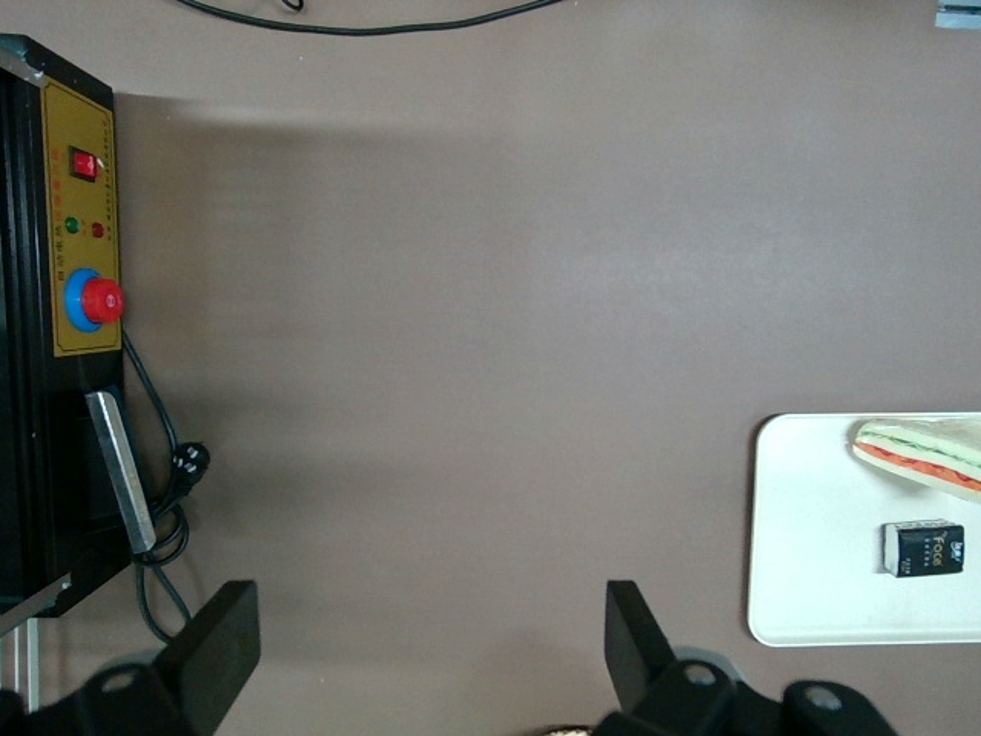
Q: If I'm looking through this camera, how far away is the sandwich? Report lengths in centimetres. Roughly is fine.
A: 53
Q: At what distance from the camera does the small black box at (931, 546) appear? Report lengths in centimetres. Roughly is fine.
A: 60
